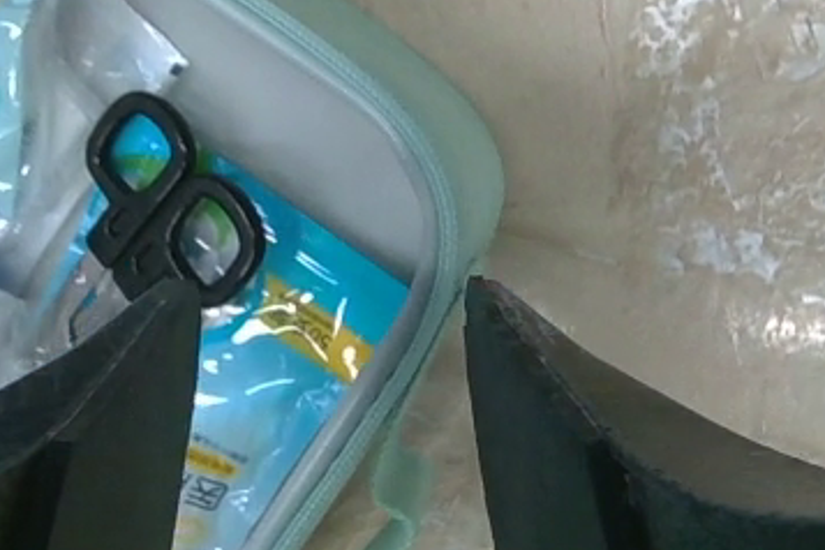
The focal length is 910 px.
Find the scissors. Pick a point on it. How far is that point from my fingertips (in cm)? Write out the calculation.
Where the fingertips would meet: at (328, 302), depth ≈ 14.9 cm
Scissors: at (142, 236), depth ≈ 24.4 cm
Forward = object depth - fingertip depth = 24.4 - 14.9 = 9.5 cm
Right of the fingertips ≈ -5.1 cm
Down from the fingertips ≈ -0.6 cm
Total distance = √(forward² + right² + down²) = √(9.5² + (-5.1)² + (-0.6)²) = 10.8 cm
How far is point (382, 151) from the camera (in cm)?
24.9
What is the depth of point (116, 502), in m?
0.095
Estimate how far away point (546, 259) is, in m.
0.241
